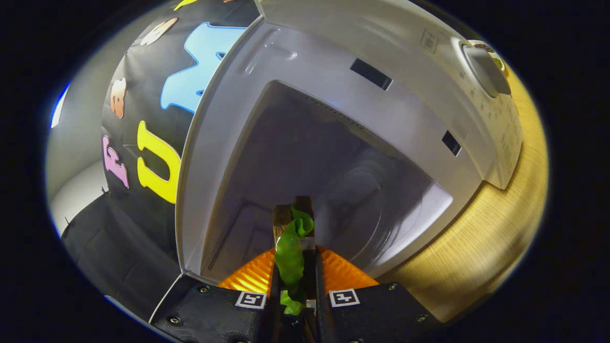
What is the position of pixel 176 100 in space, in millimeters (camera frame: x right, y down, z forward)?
(-372, -248, 358)

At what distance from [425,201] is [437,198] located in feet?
0.04

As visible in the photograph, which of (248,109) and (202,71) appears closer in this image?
(248,109)

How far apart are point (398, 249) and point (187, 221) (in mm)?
203

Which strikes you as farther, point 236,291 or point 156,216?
point 156,216

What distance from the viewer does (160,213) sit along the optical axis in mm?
529

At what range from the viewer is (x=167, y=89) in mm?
339

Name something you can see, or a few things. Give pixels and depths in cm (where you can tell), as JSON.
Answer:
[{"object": "turntable", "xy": [378, 203]}, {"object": "green lettuce-like food", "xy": [291, 256], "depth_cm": 9.5}]

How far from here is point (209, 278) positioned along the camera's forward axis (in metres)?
0.19

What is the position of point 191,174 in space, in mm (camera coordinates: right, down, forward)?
(-87, 2, 112)

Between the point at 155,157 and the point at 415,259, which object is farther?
the point at 155,157

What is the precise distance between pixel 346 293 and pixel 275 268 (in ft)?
0.17

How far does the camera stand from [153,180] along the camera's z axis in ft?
1.55

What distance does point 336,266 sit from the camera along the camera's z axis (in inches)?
3.76

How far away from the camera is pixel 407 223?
0.427 feet

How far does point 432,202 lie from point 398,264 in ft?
0.28

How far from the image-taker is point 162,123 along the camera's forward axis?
15.31 inches

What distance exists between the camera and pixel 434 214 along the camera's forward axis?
4.19 inches
